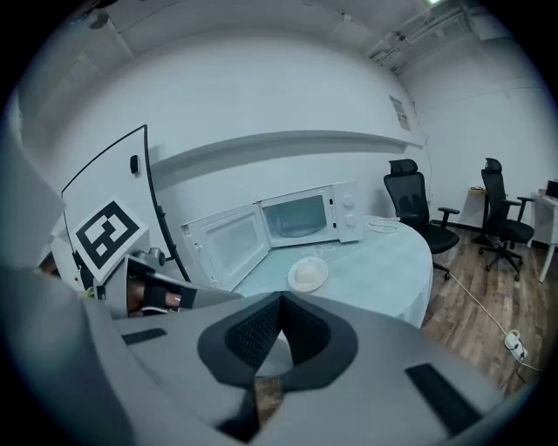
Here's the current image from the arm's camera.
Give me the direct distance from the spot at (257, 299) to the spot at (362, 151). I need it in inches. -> About 66.4 inches
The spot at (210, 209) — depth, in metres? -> About 0.940 metres
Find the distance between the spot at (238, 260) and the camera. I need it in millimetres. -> About 460 millimetres
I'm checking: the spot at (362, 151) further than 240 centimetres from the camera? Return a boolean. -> False
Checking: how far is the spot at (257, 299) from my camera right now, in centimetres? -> About 8.8 centimetres
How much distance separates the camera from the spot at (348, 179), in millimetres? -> About 1192 millimetres
